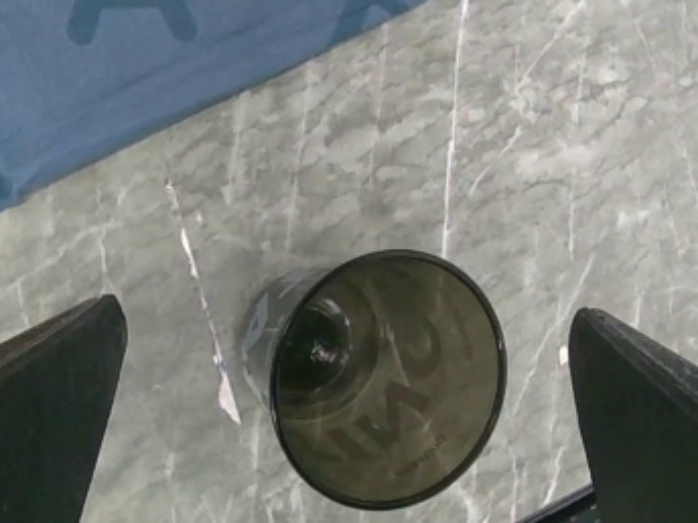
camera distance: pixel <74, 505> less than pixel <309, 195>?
yes
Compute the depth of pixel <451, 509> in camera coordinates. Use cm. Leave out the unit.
39.2
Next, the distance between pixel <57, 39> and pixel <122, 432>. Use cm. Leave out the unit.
15.8
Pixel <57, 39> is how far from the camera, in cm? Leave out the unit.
30.6
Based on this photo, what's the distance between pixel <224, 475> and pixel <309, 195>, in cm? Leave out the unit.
12.7
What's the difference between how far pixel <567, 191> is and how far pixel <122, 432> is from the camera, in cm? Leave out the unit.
8.2
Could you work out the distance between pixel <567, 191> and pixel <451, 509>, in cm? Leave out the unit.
17.1
